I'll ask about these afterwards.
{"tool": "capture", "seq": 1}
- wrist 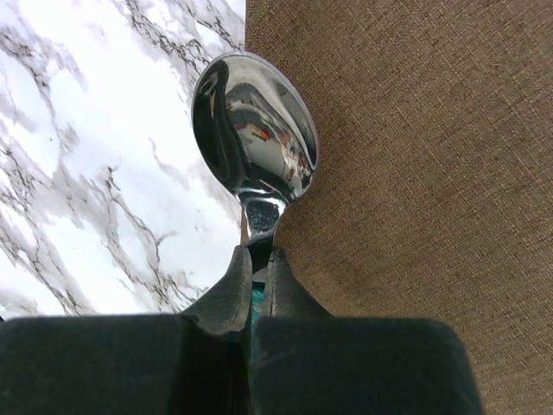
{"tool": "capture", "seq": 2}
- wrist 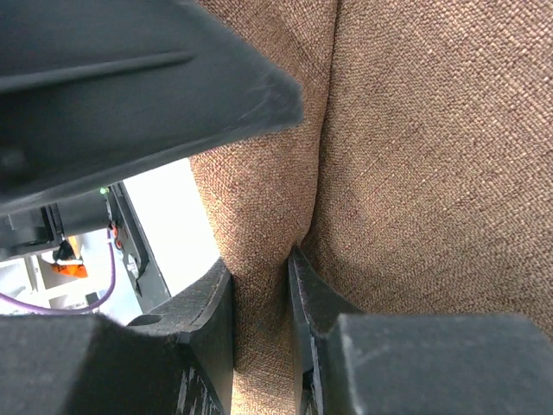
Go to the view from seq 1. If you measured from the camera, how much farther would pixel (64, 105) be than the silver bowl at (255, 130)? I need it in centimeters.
That's about 8.5 cm.
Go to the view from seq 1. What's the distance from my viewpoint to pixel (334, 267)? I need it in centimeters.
I'd say 17.0 cm.
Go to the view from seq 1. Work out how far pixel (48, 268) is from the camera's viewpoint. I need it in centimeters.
26.1 cm or so.
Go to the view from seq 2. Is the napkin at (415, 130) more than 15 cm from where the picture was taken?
no
